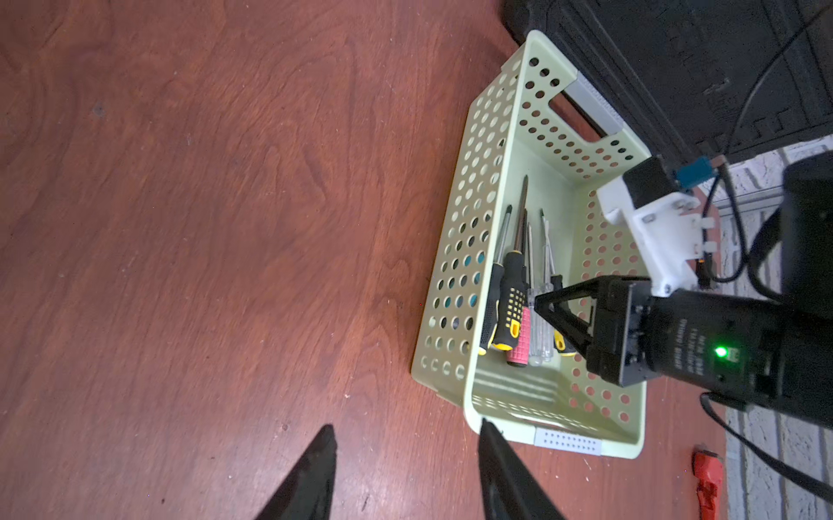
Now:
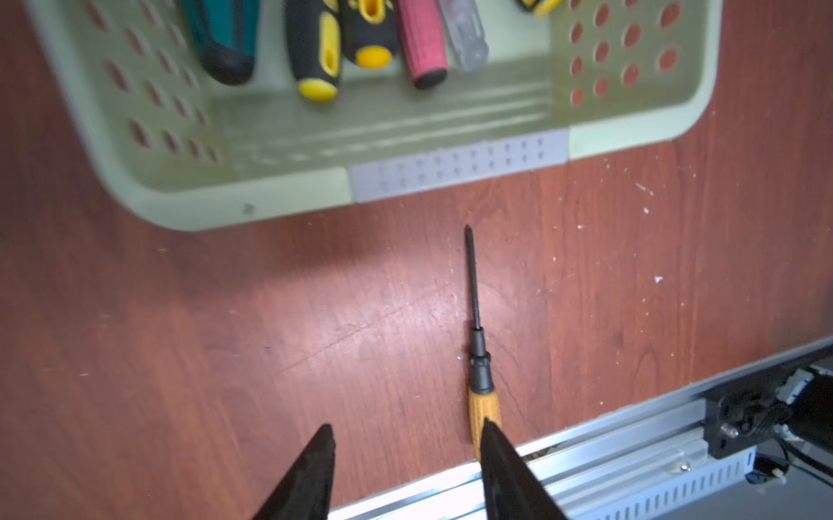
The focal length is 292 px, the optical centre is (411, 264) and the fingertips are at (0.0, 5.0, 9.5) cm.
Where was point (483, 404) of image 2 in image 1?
out of view
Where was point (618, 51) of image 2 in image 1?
[599, 397]
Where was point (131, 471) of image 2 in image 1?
out of view
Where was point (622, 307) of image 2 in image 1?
out of view
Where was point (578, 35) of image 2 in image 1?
[577, 374]
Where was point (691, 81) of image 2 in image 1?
[636, 435]
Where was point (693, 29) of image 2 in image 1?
[636, 412]
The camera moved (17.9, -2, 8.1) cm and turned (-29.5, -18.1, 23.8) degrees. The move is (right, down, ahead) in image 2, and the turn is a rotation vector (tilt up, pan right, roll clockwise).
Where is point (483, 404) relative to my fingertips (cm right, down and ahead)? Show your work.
Same point in image 1: out of view, so can't triangulate
Depth ≈ 20.4 cm
Right of the camera ≈ 5.0 cm
Down from the camera ≈ 9.2 cm
Offset = (right, down, depth) − fingertips = (5.0, 9.2, 20.4) − (0.0, 5.0, 9.5) = (5.0, 4.2, 10.9) cm
Would the fingertips close on that exact spot? no
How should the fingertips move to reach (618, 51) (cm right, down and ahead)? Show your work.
Same point in image 1: (599, 397)
Lens distortion: small
Corrected for the turn = (599, 397) rotated by (29.5, 18.1, -23.8) degrees = (778, 123)
Parallax in x = 778 − 618 = 160 px
Pixels from centre = 778 − 411 = 367 px
Depth = (focal length × move right − pixels from centre × move ahead) / parallax = (292 × 17.9 − 367 × 8.1) / 160 = (5226.8 − 2972.7) / 160 = 2254.1 / 160 = 14.1 cm
Right of the camera ≈ 10.0 cm
Down from the camera ≈ -9.7 cm
Offset = (right, down, depth) − fingertips = (10.0, -9.7, 14.1) − (0.0, 5.0, 9.5) = (10.0, -14.7, 4.6) cm
Would the fingertips close on that exact spot? no
